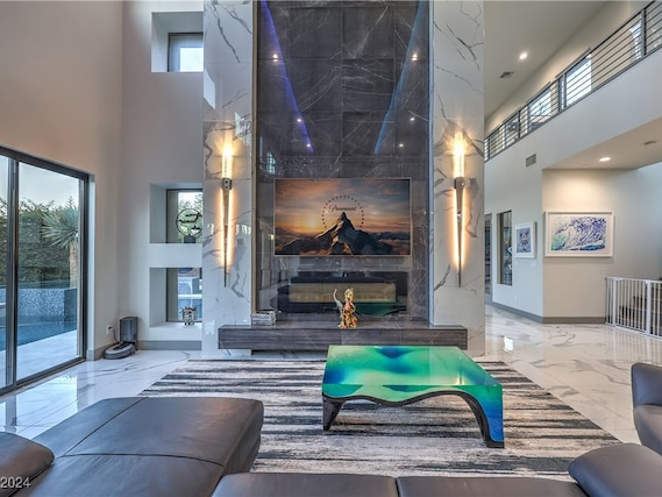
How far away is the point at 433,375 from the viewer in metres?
2.48

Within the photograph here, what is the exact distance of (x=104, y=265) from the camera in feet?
14.9

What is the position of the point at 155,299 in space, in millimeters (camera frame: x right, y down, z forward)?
(-2484, 726, 4894)

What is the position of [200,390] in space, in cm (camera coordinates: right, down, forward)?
(-125, 136, 331)

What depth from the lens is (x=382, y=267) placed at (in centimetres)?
462

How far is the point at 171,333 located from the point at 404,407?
3.42m

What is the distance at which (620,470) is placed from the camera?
1.11 metres

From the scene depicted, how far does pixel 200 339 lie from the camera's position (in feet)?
15.6

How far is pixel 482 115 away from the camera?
14.5ft

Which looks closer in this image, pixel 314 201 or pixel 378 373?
pixel 378 373

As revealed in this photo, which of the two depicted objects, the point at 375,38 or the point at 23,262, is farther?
the point at 375,38

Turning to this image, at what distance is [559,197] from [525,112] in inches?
106

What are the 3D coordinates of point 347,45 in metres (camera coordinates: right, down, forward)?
(0.23, -2.74, 4.61)

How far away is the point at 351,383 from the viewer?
2.37 m

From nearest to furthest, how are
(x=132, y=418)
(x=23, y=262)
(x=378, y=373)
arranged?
(x=132, y=418) → (x=378, y=373) → (x=23, y=262)

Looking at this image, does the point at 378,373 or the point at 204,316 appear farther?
the point at 204,316

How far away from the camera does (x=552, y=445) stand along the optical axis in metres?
2.27

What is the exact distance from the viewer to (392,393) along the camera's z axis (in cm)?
229

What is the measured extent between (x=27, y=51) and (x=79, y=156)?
1096mm

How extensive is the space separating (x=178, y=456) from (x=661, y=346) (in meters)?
6.39

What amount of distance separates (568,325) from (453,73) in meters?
5.02

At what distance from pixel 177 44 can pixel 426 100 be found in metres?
3.82

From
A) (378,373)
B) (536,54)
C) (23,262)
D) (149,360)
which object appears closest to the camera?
(378,373)
